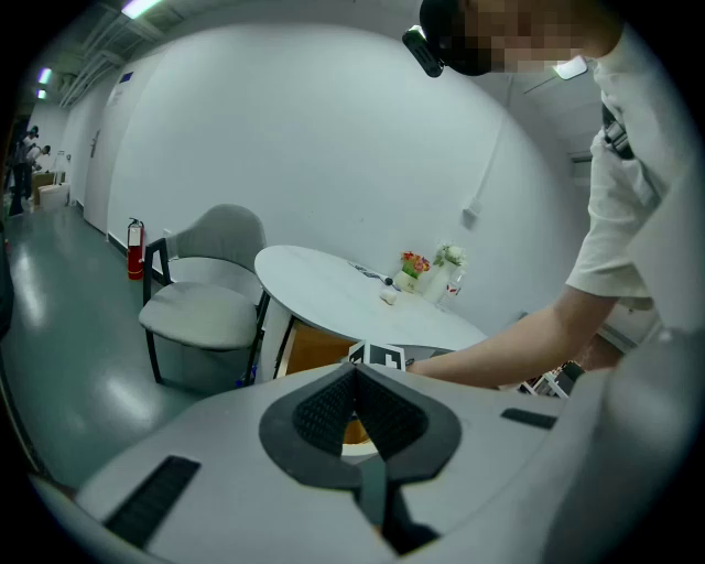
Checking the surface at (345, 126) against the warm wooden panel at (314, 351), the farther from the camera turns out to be the surface at (345, 126).
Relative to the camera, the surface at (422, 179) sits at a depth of 754 mm.
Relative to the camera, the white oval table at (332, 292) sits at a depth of 421 mm.
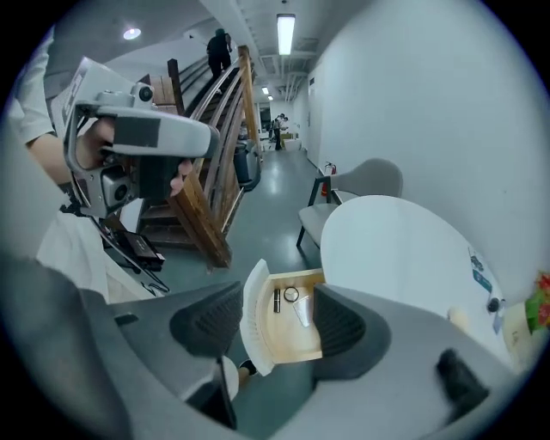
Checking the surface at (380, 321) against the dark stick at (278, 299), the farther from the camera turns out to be the dark stick at (278, 299).
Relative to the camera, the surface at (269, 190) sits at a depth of 2017 mm.
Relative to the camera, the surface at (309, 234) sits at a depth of 725 mm.
